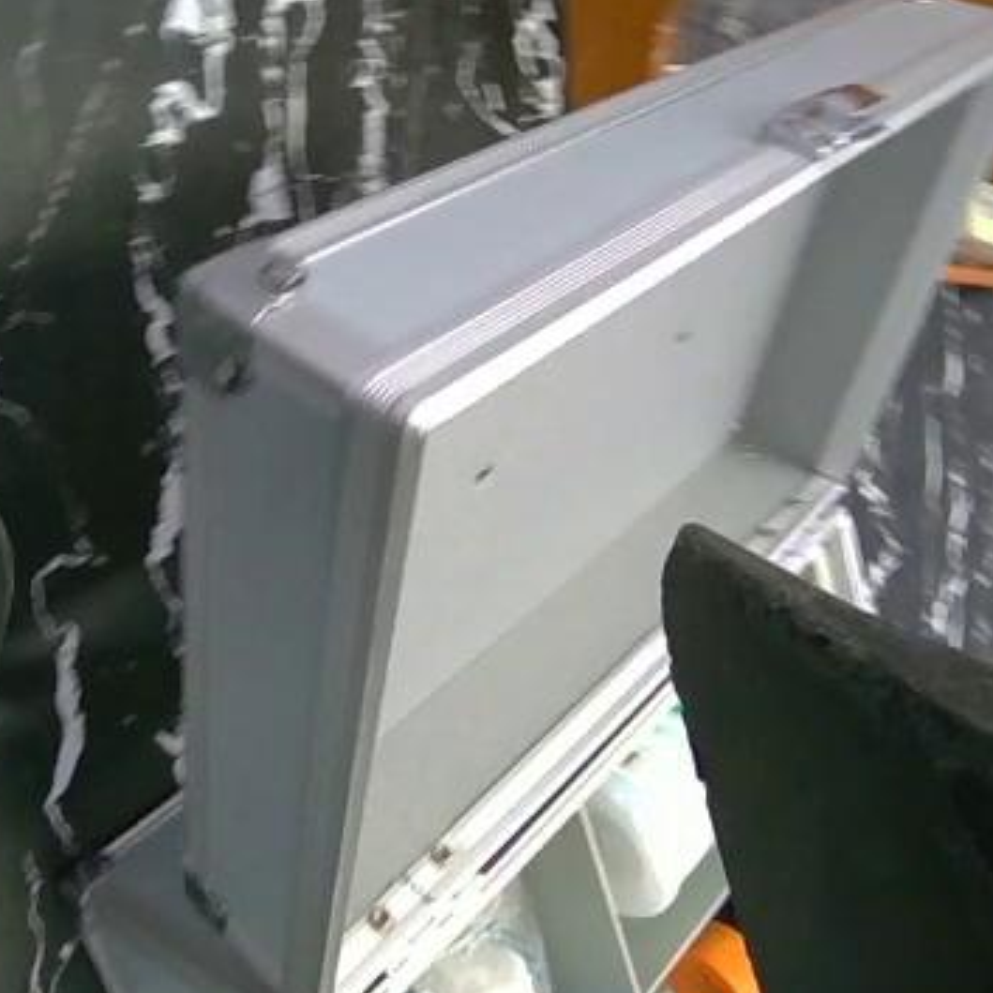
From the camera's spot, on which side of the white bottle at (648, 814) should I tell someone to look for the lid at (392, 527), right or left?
left
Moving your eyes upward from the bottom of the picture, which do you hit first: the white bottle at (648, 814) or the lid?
the white bottle
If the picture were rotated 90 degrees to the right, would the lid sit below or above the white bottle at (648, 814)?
above
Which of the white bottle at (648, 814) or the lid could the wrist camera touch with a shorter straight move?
the lid
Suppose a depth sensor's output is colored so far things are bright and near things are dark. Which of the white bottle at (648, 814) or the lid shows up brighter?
the white bottle
